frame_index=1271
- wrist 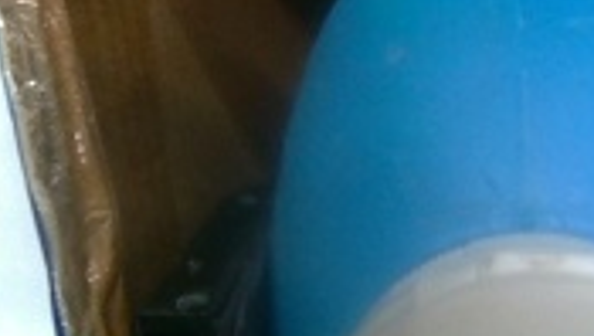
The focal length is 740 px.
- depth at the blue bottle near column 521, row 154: 2.6 inches
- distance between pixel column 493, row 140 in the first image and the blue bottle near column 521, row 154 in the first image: 0.1 inches
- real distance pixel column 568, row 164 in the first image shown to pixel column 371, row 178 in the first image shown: 0.7 inches
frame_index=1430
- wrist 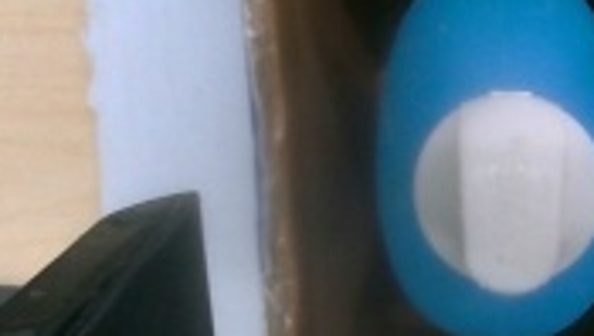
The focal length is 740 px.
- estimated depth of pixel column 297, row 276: 6.6 inches
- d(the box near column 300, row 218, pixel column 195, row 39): 7.5 inches
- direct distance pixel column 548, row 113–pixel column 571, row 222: 0.7 inches
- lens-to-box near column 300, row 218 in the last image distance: 6.7 inches
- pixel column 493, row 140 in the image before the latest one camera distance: 2.6 inches
